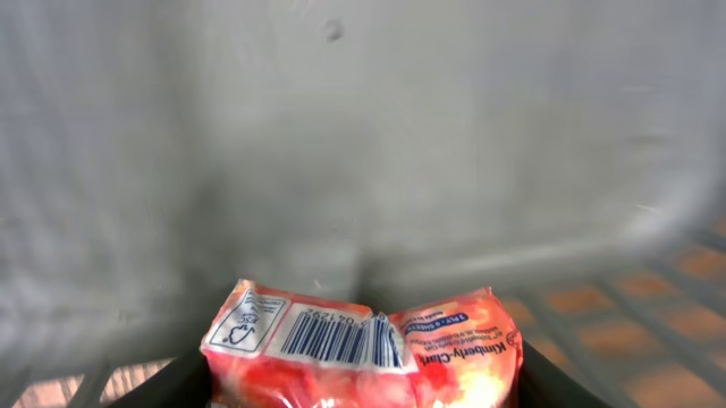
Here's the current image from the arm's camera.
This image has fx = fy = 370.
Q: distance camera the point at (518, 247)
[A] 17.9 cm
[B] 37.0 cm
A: A
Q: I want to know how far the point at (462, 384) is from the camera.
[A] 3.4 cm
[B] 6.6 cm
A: B
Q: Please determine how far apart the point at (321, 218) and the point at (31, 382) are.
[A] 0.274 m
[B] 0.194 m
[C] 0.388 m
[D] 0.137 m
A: D
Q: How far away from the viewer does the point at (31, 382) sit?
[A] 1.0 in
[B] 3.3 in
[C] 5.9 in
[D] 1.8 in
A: C
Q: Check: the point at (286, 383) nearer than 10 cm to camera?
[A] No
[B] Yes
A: B
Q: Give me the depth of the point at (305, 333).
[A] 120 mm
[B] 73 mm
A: B
